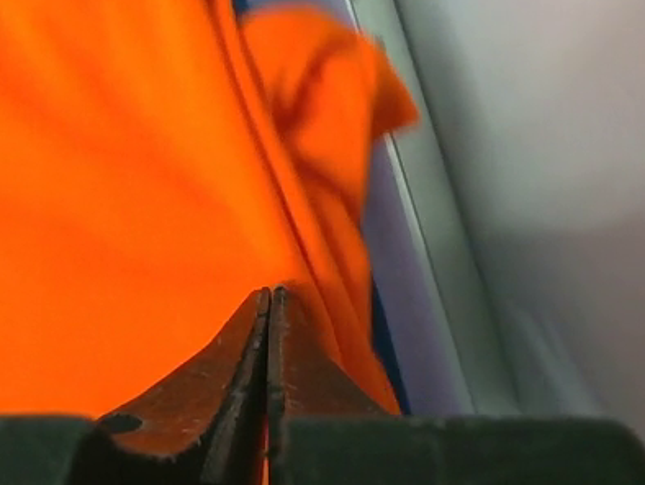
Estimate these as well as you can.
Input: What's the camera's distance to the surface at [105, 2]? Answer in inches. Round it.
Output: Somewhere near 6 inches.
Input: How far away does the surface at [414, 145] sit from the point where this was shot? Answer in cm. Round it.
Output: It's about 20 centimeters away.
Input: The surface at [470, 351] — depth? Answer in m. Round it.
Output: It's about 0.20 meters away.
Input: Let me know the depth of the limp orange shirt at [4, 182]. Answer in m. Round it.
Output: Depth: 0.15 meters.
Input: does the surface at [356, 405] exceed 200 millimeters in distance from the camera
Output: No.
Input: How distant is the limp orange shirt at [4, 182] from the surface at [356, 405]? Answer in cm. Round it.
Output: About 11 centimeters.
